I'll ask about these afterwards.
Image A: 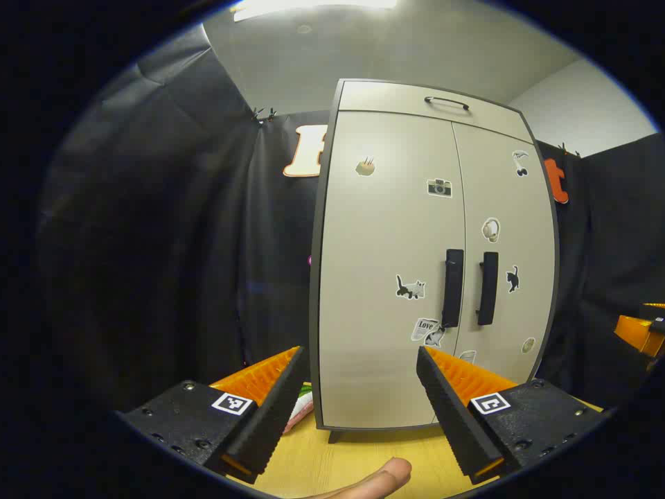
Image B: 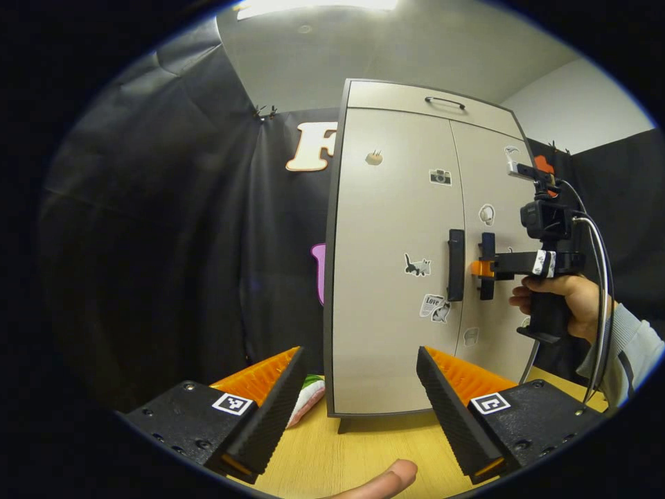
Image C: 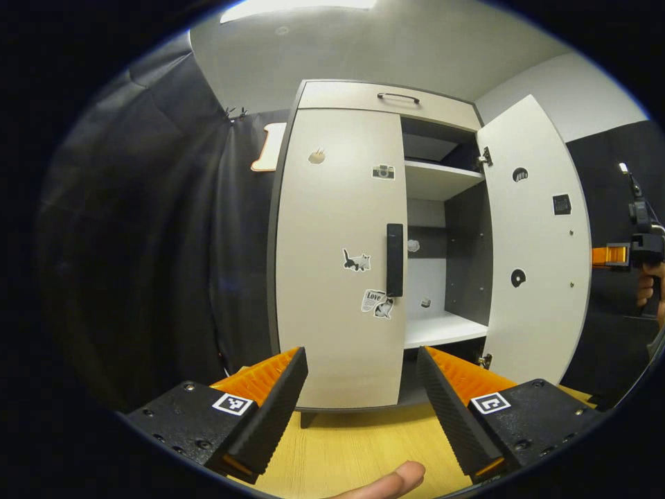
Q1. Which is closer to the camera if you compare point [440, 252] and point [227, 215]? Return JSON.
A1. {"answer": "point [440, 252]"}

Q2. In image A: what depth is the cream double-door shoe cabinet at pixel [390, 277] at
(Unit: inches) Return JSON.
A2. {"answer_in": 14.6}

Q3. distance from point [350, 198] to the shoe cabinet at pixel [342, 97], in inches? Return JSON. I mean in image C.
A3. {"answer_in": 12.9}

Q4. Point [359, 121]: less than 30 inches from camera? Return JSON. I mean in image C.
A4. {"answer": true}

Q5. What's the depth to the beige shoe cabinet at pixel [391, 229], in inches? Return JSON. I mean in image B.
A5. {"answer_in": 16.0}

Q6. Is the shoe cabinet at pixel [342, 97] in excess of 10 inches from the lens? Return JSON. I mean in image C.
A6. {"answer": true}

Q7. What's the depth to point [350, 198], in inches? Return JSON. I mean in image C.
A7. {"answer_in": 16.8}

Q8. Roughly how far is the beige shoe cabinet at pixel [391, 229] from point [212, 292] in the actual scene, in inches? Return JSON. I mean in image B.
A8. {"answer_in": 26.8}

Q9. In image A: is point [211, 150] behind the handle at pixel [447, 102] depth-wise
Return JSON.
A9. {"answer": true}

